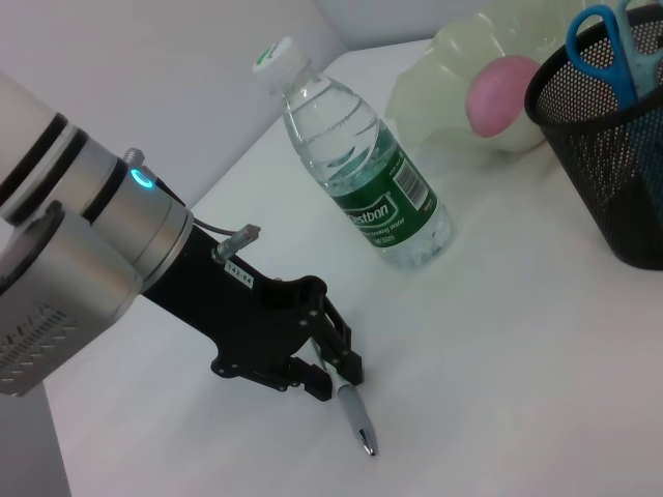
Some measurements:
closer one? the spot at 226,439 / the spot at 25,313
The closer one is the spot at 25,313.

closer one? the spot at 145,369 / the peach seen at 495,91
The closer one is the peach seen at 495,91.

closer one? the spot at 405,230 / the spot at 197,123
The closer one is the spot at 405,230.

closer one? the spot at 227,177 / the spot at 30,41
The closer one is the spot at 30,41.

How far does the spot at 25,313 sit from the peach seen at 495,91?
It comes to 329 millimeters.

